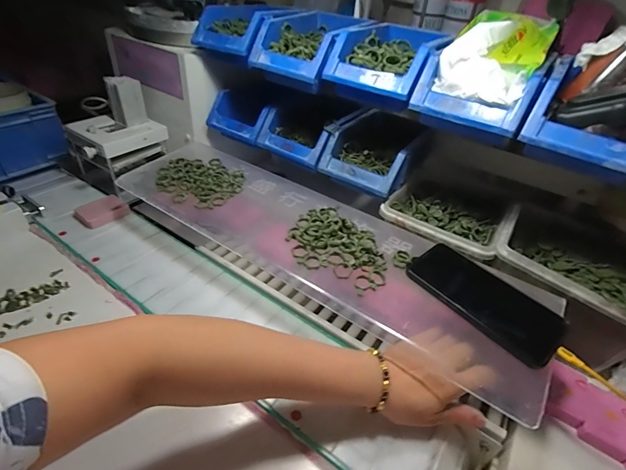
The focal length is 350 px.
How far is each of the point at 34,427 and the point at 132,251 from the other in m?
0.39

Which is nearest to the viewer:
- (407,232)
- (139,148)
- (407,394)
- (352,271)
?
(407,394)

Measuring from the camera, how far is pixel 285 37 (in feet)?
1.72

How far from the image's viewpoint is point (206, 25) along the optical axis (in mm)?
563

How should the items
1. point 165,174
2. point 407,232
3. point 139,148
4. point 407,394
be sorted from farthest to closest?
point 139,148, point 165,174, point 407,232, point 407,394

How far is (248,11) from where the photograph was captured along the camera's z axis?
0.59 m

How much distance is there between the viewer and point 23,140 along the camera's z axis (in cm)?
65.5

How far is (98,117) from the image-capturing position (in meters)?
0.66

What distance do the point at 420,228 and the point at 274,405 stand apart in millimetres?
286

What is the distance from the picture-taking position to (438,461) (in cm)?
35.5

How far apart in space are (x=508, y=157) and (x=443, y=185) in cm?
10.7

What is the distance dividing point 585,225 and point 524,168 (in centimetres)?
11.9

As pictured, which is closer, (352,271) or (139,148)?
(352,271)

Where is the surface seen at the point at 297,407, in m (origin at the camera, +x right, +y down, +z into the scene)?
(-0.016, 0.188, 0.380)

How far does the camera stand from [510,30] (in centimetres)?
40.3

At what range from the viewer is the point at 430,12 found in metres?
0.67

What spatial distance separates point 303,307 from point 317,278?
103 millimetres

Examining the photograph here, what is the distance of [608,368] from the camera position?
17.01 inches

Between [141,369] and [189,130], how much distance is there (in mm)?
550

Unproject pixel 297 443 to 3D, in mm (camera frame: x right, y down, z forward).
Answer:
(-15, 213, 358)

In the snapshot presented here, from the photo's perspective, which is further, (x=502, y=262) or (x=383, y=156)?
(x=383, y=156)

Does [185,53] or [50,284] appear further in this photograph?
[185,53]

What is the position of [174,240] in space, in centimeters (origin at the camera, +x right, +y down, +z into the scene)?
(-22.8, 1.0, 57.4)
